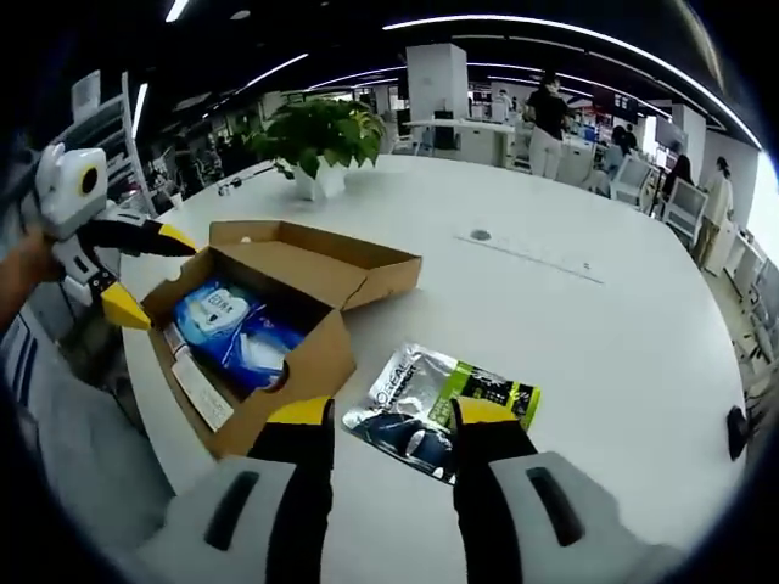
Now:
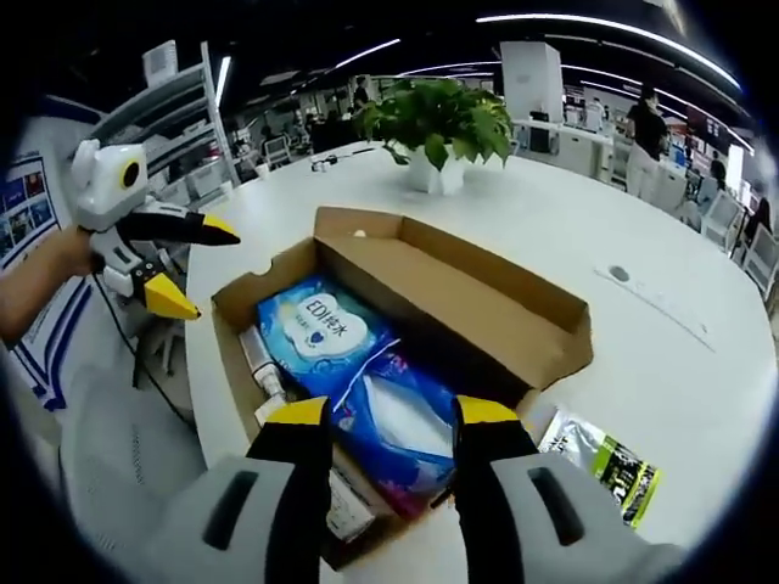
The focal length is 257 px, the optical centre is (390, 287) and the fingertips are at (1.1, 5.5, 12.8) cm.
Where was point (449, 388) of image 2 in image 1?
[297, 330]
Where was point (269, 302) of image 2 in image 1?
[183, 302]
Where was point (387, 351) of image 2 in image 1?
[257, 315]
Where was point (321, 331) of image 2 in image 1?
[217, 313]
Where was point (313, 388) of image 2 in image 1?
[210, 350]
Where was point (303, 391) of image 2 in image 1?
[205, 355]
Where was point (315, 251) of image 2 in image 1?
[212, 257]
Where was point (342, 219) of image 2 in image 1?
[231, 230]
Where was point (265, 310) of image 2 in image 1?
[180, 309]
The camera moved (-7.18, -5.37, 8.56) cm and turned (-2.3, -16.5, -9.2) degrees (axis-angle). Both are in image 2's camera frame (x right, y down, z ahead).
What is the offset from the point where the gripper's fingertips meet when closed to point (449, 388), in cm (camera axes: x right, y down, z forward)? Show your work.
Same point in image 1: (297, 330)
Lens distortion: too large to triangulate
Depth ≈ 18.6 cm
Right of the camera ≈ 4.6 cm
Down from the camera ≈ 7.9 cm
From the fingertips = (right, down, depth) − fingertips = (4.6, 7.9, 18.6) − (1.1, 5.5, 12.8) = (3.5, 2.4, 5.8) cm
If I closed now, would that point be between the fingertips? no
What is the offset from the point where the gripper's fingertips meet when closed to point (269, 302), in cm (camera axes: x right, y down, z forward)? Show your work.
Same point in image 1: (183, 302)
Lens distortion: too large to triangulate
Depth ≈ 29.5 cm
Right of the camera ≈ -15.1 cm
Down from the camera ≈ 1.8 cm
From the fingertips = (right, down, depth) − fingertips = (-15.1, 1.8, 29.5) − (1.1, 5.5, 12.8) = (-16.2, -3.7, 16.7) cm
If I closed now, would that point be between the fingertips? no
